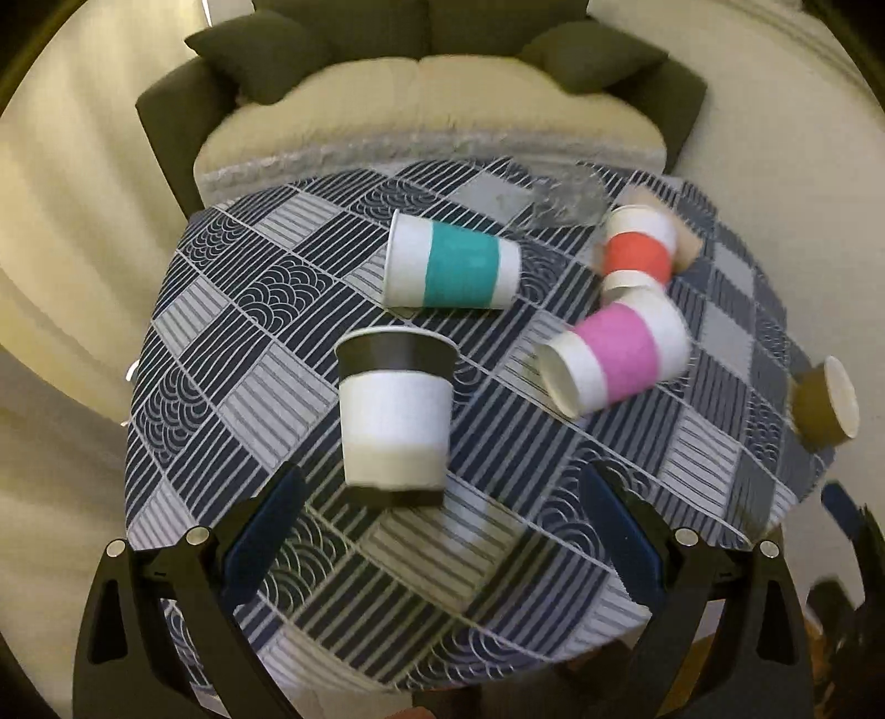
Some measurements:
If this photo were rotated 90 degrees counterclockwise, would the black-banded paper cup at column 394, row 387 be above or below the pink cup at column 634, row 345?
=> Below
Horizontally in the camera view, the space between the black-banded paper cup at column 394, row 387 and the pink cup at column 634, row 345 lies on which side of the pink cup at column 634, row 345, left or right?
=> Left
